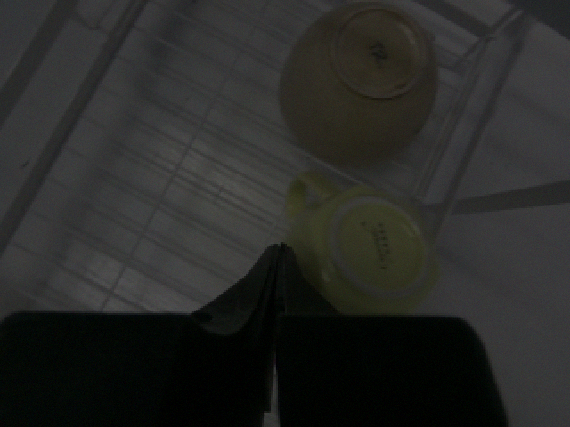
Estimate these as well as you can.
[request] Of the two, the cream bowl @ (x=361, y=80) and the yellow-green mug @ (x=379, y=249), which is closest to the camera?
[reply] yellow-green mug
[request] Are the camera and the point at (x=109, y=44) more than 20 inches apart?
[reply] nope
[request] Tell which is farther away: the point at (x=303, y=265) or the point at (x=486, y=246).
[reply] point at (x=486, y=246)
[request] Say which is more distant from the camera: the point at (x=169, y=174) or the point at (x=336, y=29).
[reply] point at (x=169, y=174)
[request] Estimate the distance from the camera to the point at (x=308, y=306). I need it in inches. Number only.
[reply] 3.3
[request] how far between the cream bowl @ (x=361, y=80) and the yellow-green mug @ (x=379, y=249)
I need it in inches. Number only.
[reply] 4.5
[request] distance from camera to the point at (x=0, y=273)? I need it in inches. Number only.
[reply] 11.3
